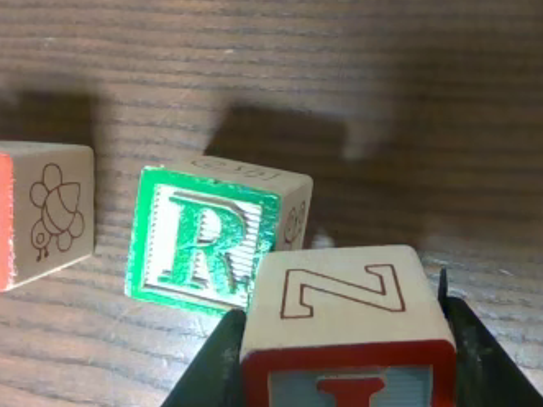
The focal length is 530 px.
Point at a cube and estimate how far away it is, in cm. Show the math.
Location: (346, 353)
Opposite edges: (241, 352), (455, 352)
Apparent size = 455 - 241 = 214 px
Actual size ~ 3.0 cm
Distance = focal length * actual size / apparent size = 530 * 3.0 / 214 = 7.4 cm
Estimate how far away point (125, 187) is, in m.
0.140
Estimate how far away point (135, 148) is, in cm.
13.8
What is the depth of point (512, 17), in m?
0.121
